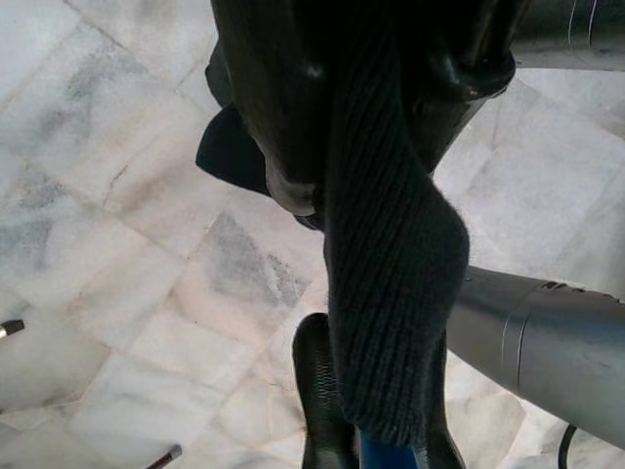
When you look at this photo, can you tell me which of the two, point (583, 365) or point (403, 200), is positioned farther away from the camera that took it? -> Point (583, 365).
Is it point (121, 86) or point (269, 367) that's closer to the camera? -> Point (121, 86).
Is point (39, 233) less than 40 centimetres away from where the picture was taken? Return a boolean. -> False
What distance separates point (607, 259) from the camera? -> 89.3 centimetres.
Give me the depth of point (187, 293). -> 81.7 centimetres.
